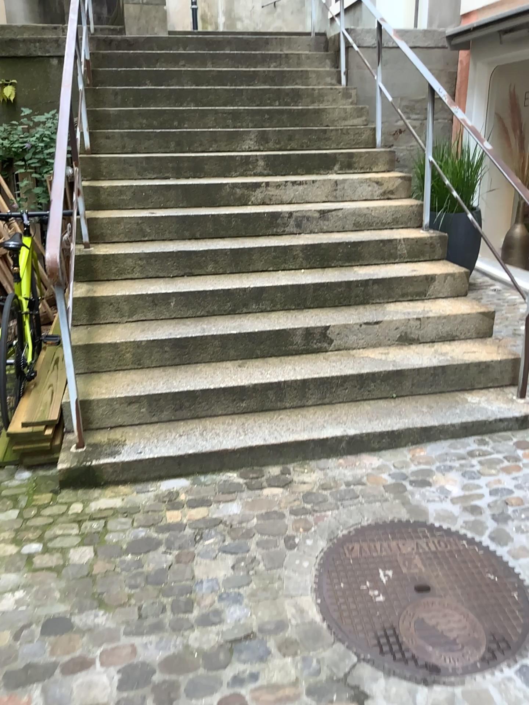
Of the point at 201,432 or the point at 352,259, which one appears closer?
the point at 201,432

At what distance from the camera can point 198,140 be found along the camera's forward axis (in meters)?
4.61

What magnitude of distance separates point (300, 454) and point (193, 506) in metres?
0.60

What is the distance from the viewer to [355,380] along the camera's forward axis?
123 inches

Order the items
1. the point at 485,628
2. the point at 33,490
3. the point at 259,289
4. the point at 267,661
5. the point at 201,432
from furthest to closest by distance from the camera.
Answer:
the point at 259,289, the point at 201,432, the point at 33,490, the point at 485,628, the point at 267,661

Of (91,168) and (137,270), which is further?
(91,168)

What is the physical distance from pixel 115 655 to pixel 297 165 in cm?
367

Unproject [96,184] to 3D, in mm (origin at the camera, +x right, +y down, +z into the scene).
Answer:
(-1145, -1100, 4023)

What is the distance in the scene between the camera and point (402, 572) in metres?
2.07

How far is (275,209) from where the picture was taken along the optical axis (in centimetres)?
403

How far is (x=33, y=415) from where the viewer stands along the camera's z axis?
2715 millimetres

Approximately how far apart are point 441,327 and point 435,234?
0.96 meters

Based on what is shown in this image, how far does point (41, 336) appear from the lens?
3184 mm

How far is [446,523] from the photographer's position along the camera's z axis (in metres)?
2.32

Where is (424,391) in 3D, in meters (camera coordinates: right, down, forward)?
(0.85, 0.24, 3.09)

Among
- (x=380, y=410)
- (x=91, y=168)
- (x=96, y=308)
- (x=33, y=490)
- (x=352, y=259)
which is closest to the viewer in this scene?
(x=33, y=490)

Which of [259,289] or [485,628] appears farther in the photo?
[259,289]

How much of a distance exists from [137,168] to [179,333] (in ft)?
5.27

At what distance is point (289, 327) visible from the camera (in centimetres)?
332

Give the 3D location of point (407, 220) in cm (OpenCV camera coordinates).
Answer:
(102, -88, 412)

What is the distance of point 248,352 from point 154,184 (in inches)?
64.3

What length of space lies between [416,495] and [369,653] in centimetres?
84

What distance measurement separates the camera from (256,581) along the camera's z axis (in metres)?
2.04
